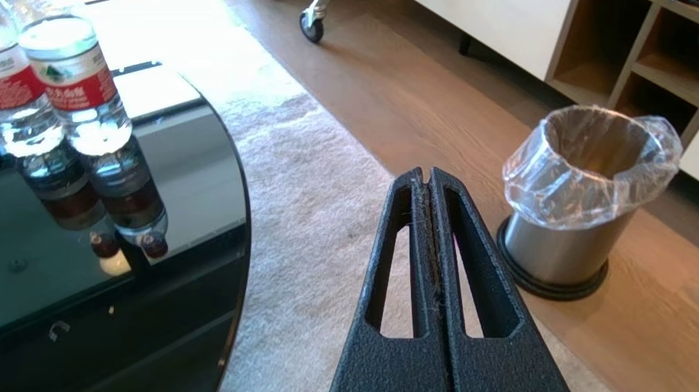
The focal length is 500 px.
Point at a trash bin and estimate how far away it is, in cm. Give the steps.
Pixel: (601, 152)
Edges: (516, 151), (626, 225)
Apparent size = √((626 − 516)² + (225 − 151)²) = 133 px
Physical size ≈ 22.3 cm
Distance from the camera = focal length × physical size ÷ apparent size = 500 × 22.3 ÷ 133 = 83.8 cm
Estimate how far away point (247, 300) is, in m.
0.930
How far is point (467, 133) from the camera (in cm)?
132.7
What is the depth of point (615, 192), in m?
0.725
